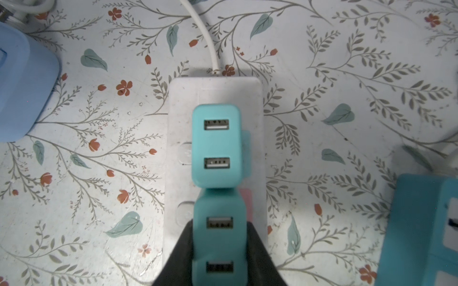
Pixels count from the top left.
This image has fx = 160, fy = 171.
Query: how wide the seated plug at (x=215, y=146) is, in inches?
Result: Around 1.0 inches across.
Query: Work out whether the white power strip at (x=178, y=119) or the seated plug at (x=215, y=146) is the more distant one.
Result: It's the white power strip.
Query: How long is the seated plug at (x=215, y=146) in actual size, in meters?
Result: 0.040 meters, roughly.
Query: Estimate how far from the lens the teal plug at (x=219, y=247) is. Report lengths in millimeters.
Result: It's about 74 millimeters away.
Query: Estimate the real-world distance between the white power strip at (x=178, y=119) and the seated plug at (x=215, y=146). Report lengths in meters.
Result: Straight line: 0.061 meters.
